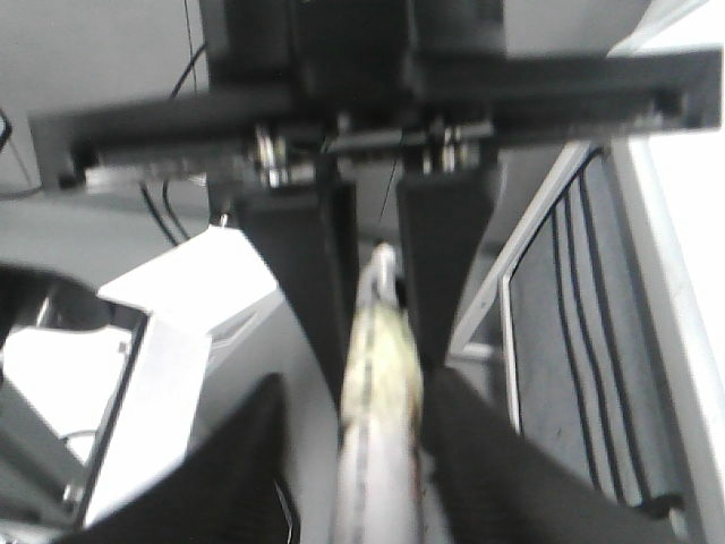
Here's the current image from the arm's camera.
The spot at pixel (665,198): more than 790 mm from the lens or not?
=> No
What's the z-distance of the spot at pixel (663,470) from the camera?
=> 460 mm
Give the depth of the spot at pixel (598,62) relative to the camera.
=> 115 mm
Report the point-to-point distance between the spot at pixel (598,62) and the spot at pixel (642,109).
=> 16 mm
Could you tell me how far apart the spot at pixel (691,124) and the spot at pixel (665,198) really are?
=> 395 mm
